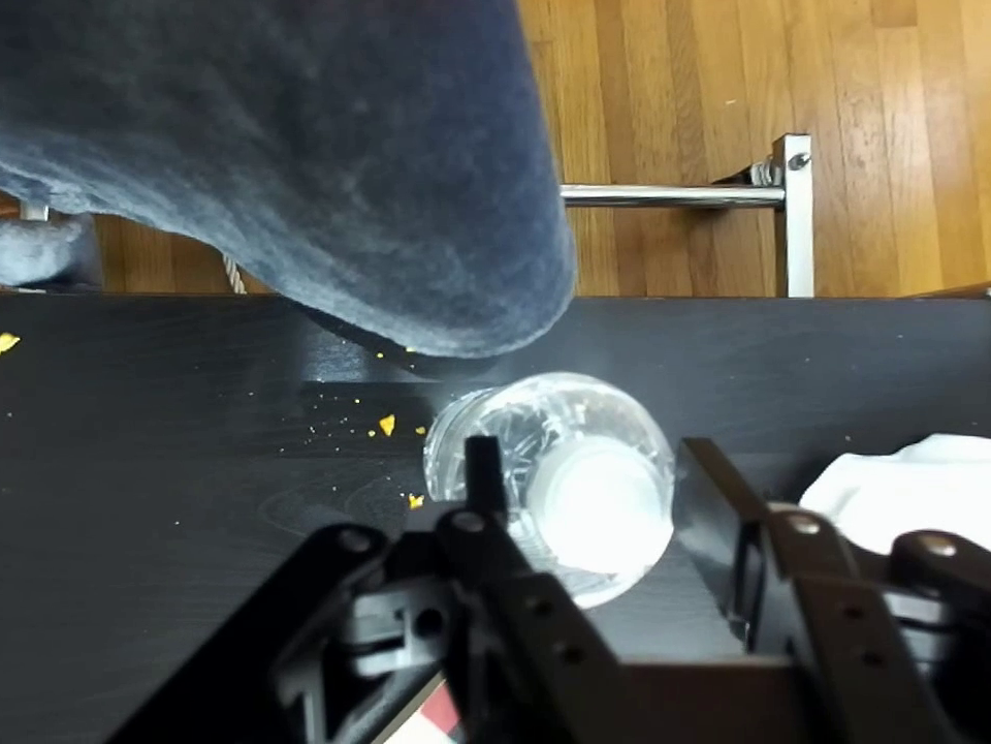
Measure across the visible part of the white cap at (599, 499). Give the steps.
Actual span ≈ 2.8 cm
Opposite edges: (599, 436), (599, 572)
Apparent span = 572 - 436 = 136 px
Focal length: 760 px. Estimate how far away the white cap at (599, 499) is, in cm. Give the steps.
Depth = focal length · actual span / apparent span = 760 · 2.8 / 136 = 15.6 cm
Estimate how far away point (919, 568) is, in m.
0.11
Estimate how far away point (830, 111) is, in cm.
87.8
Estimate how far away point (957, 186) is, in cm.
88.4
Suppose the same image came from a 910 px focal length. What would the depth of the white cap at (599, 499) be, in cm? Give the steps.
Depth = focal length · actual span / apparent span = 910 · 2.8 / 136 = 18.7 cm
